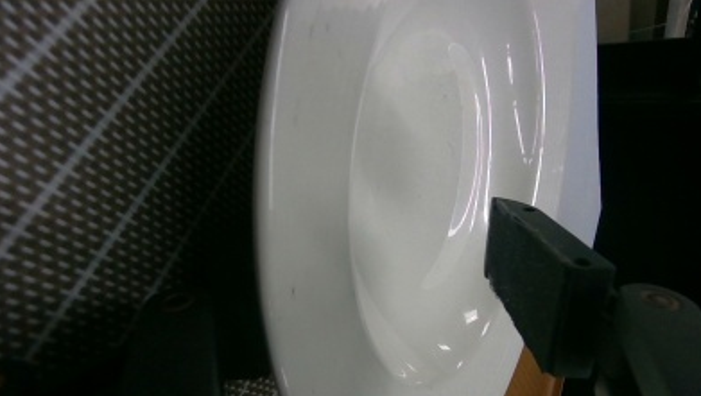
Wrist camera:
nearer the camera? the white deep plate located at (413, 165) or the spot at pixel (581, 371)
The spot at pixel (581, 371).

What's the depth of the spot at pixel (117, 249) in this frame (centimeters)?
I'd say 7.3 centimeters.

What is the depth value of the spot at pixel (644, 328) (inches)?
I'd estimate 2.3 inches.

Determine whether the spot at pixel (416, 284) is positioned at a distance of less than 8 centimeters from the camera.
no

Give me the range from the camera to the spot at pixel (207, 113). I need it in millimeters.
The depth is 83 millimeters.

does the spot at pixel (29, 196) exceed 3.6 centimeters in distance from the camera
yes

